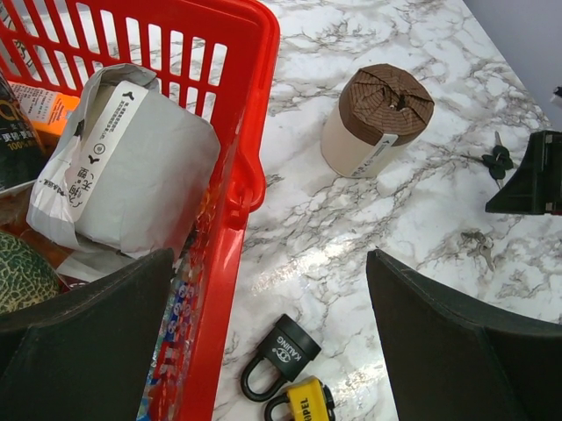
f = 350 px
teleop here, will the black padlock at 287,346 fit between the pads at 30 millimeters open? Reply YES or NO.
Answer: NO
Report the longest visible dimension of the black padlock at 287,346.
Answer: 88 millimeters
